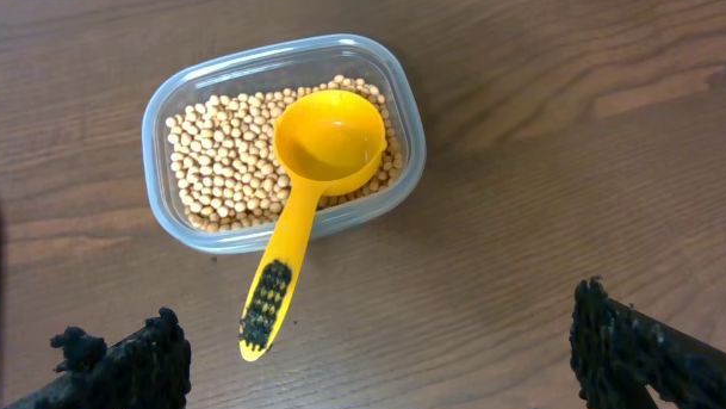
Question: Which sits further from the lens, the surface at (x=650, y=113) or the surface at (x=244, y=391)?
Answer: The surface at (x=650, y=113)

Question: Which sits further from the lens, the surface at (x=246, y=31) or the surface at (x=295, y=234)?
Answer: The surface at (x=246, y=31)

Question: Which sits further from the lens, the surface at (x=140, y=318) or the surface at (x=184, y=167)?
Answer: The surface at (x=140, y=318)

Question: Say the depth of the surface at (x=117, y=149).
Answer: 30.1 cm

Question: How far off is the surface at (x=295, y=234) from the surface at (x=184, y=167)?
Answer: 8.7 cm

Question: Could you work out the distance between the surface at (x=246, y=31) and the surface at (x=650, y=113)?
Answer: 33.9 cm

